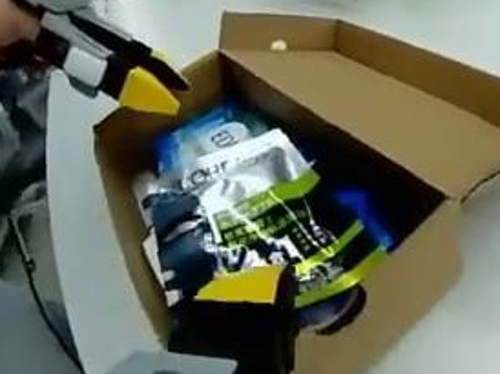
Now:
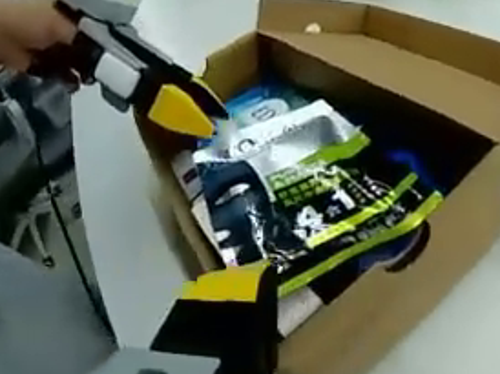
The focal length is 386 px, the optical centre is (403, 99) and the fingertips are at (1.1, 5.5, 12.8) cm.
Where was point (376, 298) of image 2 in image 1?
[320, 350]
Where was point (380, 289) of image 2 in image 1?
[320, 345]
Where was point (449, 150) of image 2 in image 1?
[402, 195]
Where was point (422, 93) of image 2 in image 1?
[377, 130]
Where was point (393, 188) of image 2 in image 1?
[337, 237]
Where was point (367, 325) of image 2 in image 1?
out of view
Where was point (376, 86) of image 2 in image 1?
[327, 123]
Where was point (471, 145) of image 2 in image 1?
[423, 195]
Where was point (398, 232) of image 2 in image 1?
[338, 288]
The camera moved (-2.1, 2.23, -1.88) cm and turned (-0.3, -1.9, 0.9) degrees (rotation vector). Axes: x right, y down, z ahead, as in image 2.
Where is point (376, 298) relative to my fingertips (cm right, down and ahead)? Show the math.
Match in image 1: (320, 350)
Lens distortion: too large to triangulate
Estimated depth ≈ 15.7 cm
Right of the camera ≈ -1.2 cm
Down from the camera ≈ 9.0 cm
From the fingertips = (right, down, depth) - fingertips = (-1.2, 9.0, 15.7) - (1.1, 5.5, 12.8) = (-2.3, 3.5, 2.9) cm
If I closed now, would that point be between the fingertips? no
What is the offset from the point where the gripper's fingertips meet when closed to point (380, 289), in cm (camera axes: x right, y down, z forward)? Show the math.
Match in image 1: (320, 345)
Lens distortion: too large to triangulate
Estimated depth ≈ 15.6 cm
Right of the camera ≈ -1.0 cm
Down from the camera ≈ 8.4 cm
From the fingertips = (right, down, depth) - fingertips = (-1.0, 8.4, 15.6) - (1.1, 5.5, 12.8) = (-2.1, 2.9, 2.8) cm
If I closed now, would that point be between the fingertips? no
